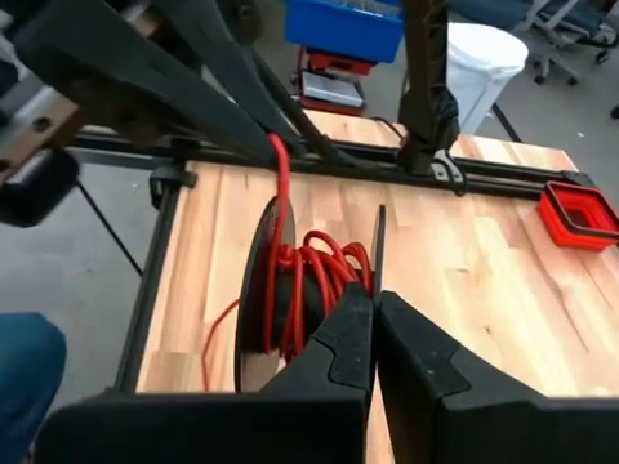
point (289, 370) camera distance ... 6.3 cm
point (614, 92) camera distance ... 331.7 cm
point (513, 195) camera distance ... 72.1 cm
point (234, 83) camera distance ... 12.9 cm
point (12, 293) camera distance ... 124.9 cm
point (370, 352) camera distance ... 7.1 cm
